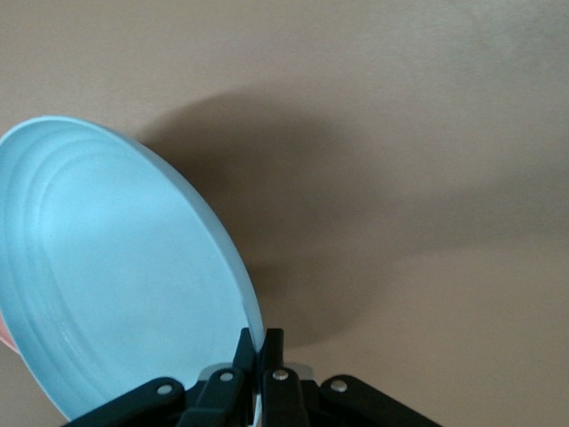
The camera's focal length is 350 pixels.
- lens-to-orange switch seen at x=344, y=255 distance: orange switch not visible
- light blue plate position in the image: x=111, y=279
